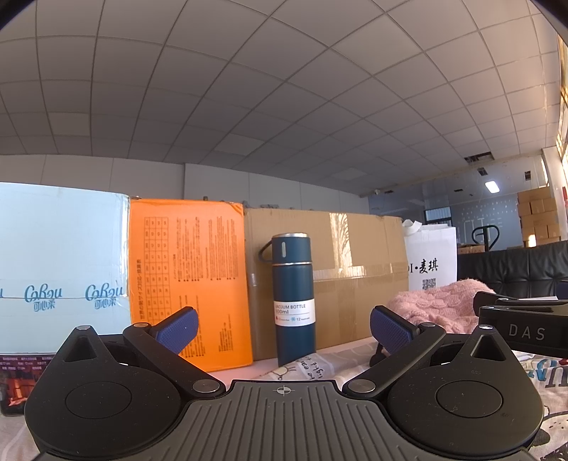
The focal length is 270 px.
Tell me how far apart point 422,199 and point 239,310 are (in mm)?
6295

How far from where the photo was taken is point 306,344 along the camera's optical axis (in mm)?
402

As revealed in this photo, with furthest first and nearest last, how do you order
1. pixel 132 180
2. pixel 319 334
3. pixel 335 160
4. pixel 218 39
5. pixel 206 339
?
pixel 335 160
pixel 132 180
pixel 218 39
pixel 319 334
pixel 206 339

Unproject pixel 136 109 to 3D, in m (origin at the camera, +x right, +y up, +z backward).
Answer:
(-1.579, 1.437, -2.241)

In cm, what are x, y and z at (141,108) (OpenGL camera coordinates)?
(-152.6, 144.2, -224.6)

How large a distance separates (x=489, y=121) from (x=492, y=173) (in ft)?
6.901

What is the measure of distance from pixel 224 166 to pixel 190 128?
129.6 centimetres

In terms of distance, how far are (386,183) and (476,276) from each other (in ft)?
13.902

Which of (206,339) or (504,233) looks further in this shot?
(504,233)

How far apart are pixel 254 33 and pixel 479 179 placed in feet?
17.053

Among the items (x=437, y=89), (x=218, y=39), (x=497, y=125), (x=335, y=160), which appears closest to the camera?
(x=218, y=39)

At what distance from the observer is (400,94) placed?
228.5 centimetres

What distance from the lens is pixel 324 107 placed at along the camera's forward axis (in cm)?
263.3

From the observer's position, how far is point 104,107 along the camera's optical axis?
203.0 centimetres

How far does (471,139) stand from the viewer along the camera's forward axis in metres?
3.009

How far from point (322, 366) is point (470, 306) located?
0.244 meters

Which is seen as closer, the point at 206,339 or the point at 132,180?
the point at 206,339

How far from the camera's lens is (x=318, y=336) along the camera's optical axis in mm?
502

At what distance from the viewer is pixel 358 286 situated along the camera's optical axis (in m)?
0.548

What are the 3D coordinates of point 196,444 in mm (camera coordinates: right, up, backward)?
(-18, -40, -39)

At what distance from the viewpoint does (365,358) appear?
37.6 centimetres

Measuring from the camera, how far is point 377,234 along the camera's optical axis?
1.941 feet

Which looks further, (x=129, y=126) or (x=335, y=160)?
(x=335, y=160)
